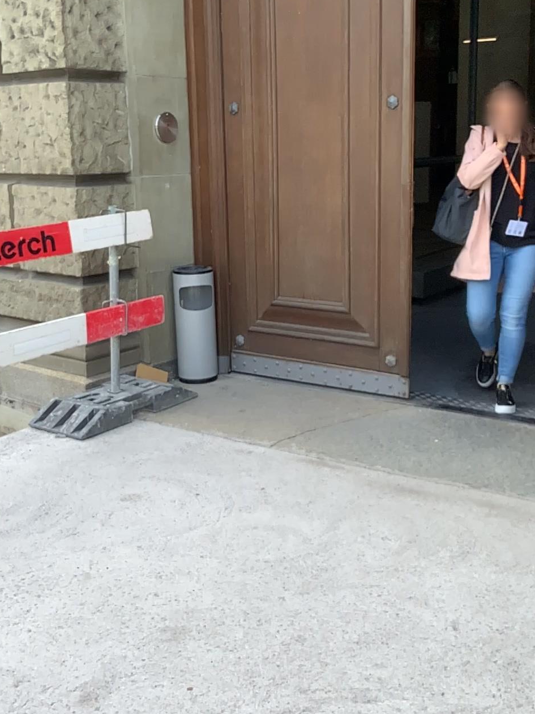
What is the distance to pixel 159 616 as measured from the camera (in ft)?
8.98

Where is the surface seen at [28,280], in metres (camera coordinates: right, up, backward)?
(-1.25, 0.40, -4.73)

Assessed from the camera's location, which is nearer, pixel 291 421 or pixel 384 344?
pixel 291 421

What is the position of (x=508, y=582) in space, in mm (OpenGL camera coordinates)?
(748, -701, -2832)

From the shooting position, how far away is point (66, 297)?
4735 millimetres

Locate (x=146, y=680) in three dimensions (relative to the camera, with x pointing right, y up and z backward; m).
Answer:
(-0.32, -0.86, -2.46)

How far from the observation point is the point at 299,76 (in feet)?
14.9

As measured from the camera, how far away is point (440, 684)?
2385 mm

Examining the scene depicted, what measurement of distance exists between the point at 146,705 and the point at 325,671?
0.48m

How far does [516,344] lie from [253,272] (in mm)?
1459

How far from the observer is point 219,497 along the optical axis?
139 inches

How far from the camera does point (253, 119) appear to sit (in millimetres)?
4747

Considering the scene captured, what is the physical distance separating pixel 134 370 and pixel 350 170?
156 centimetres

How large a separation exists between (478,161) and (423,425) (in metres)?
1.31

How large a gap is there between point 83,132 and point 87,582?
2472 mm

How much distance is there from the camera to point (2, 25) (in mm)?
4472

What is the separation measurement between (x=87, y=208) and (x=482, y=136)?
201 cm

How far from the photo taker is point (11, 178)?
15.3ft

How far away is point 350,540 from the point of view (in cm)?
314
